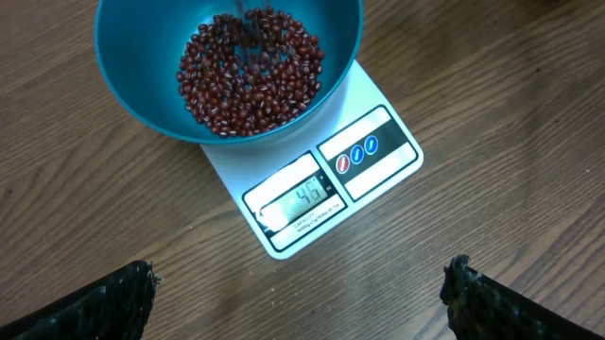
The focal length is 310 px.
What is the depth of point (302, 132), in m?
0.254
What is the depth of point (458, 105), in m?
0.279
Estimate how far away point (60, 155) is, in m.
0.284
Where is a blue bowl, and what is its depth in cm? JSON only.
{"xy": [146, 28], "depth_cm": 22.4}
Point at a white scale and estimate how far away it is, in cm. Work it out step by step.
Position in the image: (301, 178)
Opposite edges: (238, 206), (393, 109)
Apparent size = sqrt((393 - 238)^2 + (206 - 109)^2) = 183 px
Real size ≈ 15.1 cm
Depth = focal length * real size / apparent size = 310 * 15.1 / 183 = 25.6 cm
